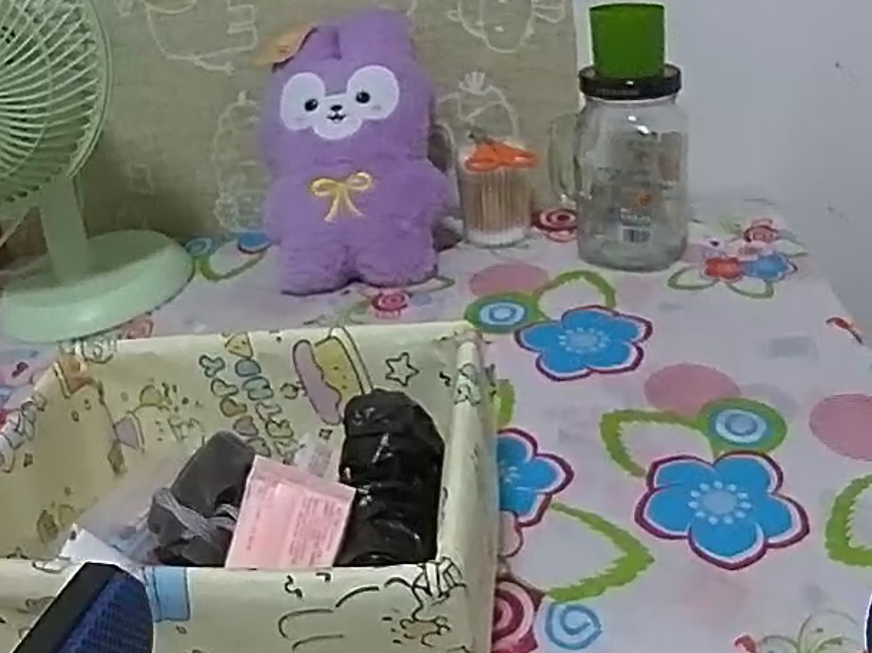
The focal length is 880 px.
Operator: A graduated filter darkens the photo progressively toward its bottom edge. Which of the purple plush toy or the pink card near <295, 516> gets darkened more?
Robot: The pink card
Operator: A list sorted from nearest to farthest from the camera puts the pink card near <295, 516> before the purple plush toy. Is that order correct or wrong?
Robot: Correct
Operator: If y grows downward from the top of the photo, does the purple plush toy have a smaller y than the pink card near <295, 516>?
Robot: Yes
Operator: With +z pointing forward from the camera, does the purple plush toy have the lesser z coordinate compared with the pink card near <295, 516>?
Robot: No
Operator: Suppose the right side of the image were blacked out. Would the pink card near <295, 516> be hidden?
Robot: No
